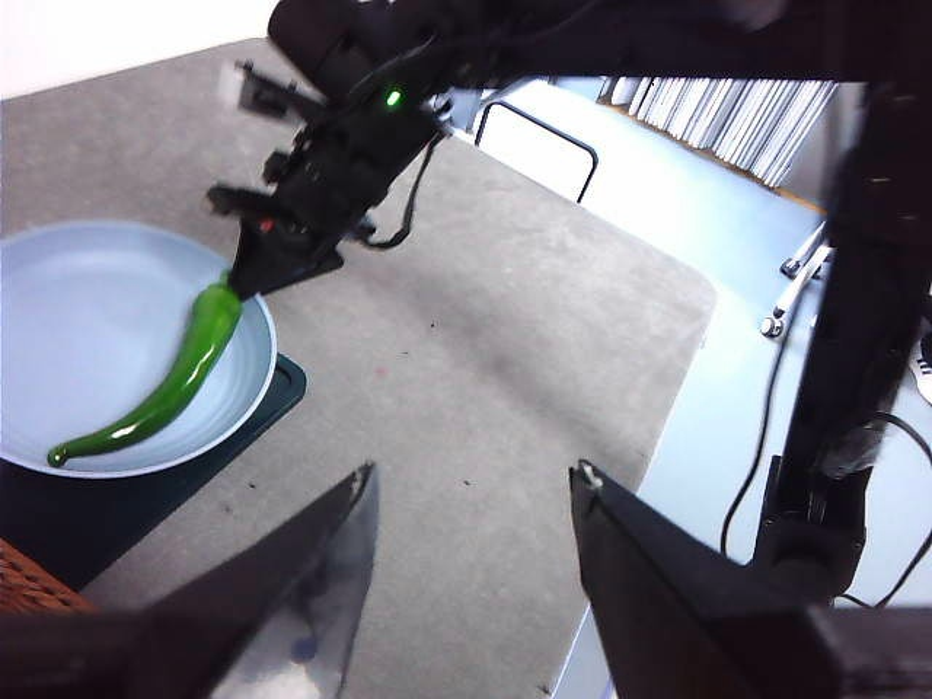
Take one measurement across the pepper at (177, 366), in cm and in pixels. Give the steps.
True span: about 14.2 cm
Opposite edges: (93, 455), (240, 300)
Apparent span = sqrt((240 - 93)^2 + (455 - 300)^2) = 214 px
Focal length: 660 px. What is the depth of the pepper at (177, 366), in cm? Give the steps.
Distance = focal length * true span / apparent span = 660 * 14.2 / 214 = 43.8 cm
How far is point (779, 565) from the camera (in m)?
0.457
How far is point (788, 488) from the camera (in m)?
0.463
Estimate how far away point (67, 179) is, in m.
0.664
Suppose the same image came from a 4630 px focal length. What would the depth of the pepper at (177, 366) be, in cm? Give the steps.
Distance = focal length * true span / apparent span = 4630 * 14.2 / 214 = 307.2 cm
